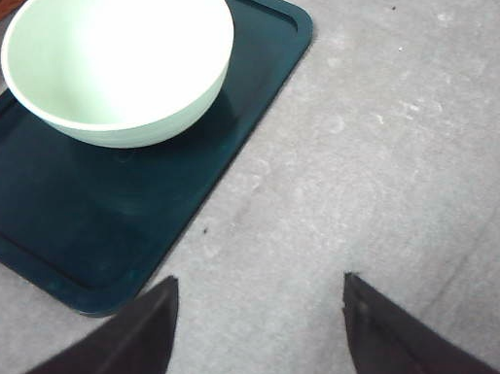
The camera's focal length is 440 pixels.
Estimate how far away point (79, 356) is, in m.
0.082
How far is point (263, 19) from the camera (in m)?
0.347
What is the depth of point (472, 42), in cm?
34.3
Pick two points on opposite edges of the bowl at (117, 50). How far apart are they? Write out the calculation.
Real size ≈ 13.3 cm
Edge pixels: (7, 29), (226, 72)
Size in the image = √((226 - 7)² + (72 - 29)²) = 223 px
